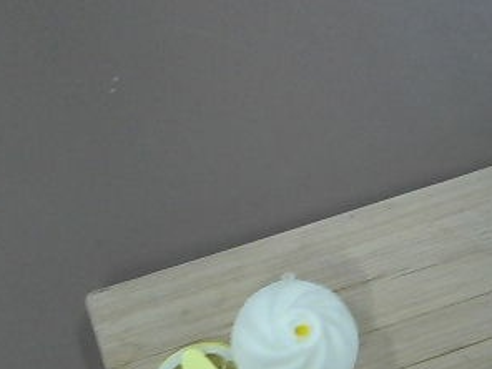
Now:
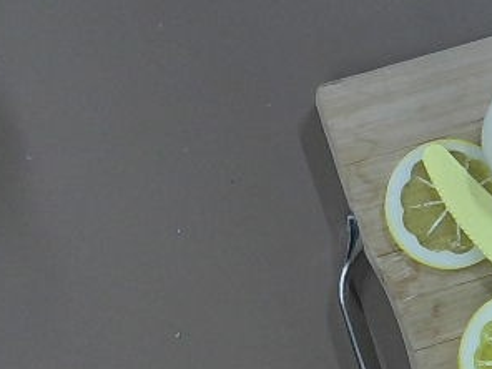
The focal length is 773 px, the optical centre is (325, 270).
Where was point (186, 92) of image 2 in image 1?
out of view
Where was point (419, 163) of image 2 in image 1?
[178, 367]
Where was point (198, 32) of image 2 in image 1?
out of view
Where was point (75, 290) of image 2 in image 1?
out of view
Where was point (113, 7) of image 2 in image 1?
out of view
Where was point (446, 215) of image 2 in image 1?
out of view
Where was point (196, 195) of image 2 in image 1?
out of view
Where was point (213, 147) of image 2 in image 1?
out of view
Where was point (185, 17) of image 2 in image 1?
out of view
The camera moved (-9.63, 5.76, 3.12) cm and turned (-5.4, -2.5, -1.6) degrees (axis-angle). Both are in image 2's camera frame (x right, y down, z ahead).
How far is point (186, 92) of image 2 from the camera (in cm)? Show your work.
Match in image 1: out of view, so can't triangulate
Depth ≈ 36.7 cm
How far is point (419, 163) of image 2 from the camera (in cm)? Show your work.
Match in image 1: (178, 367)
Lens distortion: small
With the camera's turn undone = (178, 367) rotated by (5.4, 2.5, 1.6) degrees = (212, 290)
Shift in x = 212 - 419 = -207 px
Pixels from centre = 212 - 325 = -113 px
Depth = (focal length * move right - pixels from centre * move ahead) / shift = (773 * (-9.63) - (-113) * 3.12) / (-207) = (-7443.99 - (-352.56)) / (-207) = -7091.43 / (-207) = 34.3 cm
